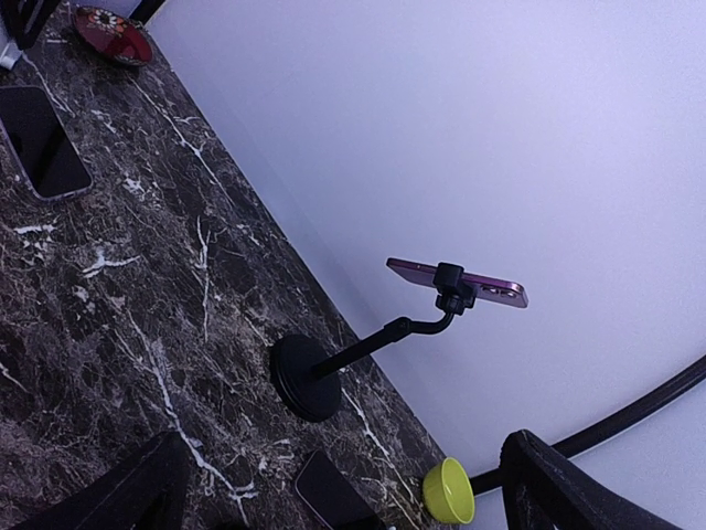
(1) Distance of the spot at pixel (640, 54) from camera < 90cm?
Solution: Yes.
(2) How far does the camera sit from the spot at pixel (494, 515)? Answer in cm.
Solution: 58.5cm or so.
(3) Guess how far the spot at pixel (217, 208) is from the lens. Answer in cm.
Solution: About 48.9cm.
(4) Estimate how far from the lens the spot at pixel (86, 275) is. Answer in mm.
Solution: Maybe 271mm.
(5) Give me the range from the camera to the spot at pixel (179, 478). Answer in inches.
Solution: I'd estimate 3.4in.
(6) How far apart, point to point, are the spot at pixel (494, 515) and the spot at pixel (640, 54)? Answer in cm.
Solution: 85.7cm or so.
